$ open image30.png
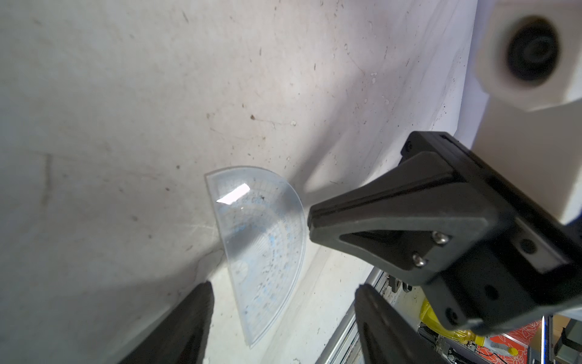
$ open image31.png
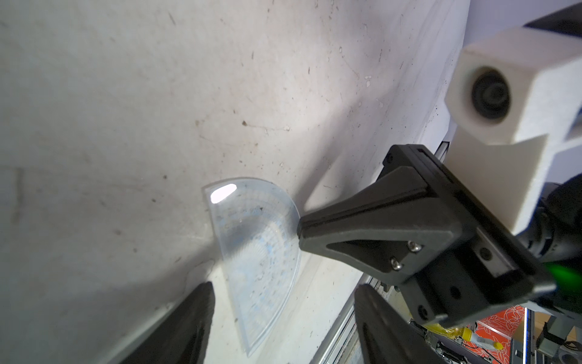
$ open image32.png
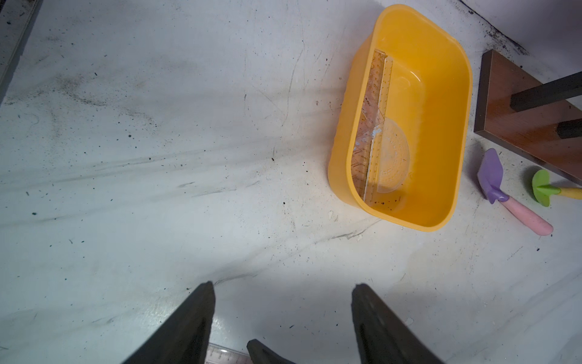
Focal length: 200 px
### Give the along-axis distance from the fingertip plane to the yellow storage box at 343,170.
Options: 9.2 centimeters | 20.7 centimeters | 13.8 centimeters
13.8 centimeters

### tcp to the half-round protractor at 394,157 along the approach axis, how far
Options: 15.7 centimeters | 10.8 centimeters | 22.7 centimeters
22.7 centimeters

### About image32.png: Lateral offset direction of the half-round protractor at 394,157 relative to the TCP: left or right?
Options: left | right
right

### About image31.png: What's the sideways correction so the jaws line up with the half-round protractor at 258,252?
Left 1.6 centimeters.

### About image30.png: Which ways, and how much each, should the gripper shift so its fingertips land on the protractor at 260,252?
Left 1.5 centimeters, up 0.0 centimeters, forward 2.5 centimeters.

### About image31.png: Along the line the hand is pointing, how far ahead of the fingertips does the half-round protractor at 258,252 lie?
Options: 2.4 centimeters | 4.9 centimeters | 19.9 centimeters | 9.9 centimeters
2.4 centimeters

